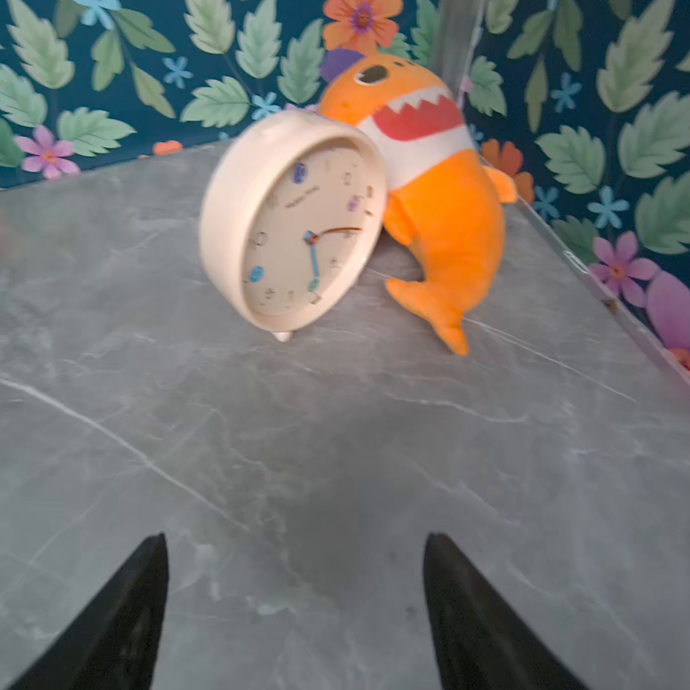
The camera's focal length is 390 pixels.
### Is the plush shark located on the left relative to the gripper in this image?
No.

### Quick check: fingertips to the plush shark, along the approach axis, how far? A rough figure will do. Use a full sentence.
The along-axis distance from the fingertips to the plush shark works out to 20 cm.

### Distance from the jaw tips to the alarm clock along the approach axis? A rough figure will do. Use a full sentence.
Only counting the approach direction, the alarm clock is forward of the fingertip plane by 17 cm.

